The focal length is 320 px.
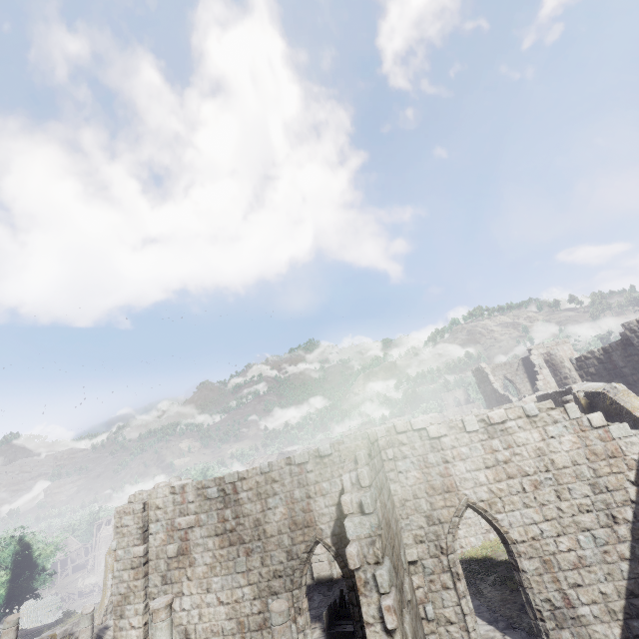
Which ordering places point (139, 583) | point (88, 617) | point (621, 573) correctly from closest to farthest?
point (621, 573), point (139, 583), point (88, 617)

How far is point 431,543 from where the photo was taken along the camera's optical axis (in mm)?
10180

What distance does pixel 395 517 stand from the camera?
10.0 meters

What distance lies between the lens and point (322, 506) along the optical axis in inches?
448

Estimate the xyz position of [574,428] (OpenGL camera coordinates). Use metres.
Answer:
(8.19, -3.51, -10.26)

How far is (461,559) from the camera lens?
54.9 ft

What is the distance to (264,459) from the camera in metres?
72.9

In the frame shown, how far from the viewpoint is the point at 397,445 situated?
450 inches

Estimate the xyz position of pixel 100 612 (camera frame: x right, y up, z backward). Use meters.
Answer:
(-13.52, -18.07, -19.70)

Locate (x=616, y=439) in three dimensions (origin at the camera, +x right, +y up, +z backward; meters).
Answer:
(9.18, -3.72, -9.88)

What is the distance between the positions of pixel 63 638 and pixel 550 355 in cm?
3289

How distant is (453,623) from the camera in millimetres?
9430

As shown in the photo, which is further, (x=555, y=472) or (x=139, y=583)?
(x=139, y=583)

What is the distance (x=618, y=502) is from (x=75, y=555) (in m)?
106

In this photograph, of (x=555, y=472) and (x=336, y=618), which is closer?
(x=555, y=472)

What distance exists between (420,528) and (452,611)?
7.22 feet

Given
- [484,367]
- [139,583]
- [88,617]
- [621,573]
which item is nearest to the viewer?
[621,573]

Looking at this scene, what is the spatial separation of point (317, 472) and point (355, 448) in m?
4.02

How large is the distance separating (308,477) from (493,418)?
6885 millimetres

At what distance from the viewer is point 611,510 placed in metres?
9.38

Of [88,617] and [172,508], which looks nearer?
[172,508]

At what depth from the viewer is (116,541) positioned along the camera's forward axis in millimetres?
12352

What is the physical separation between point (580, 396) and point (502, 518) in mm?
7671
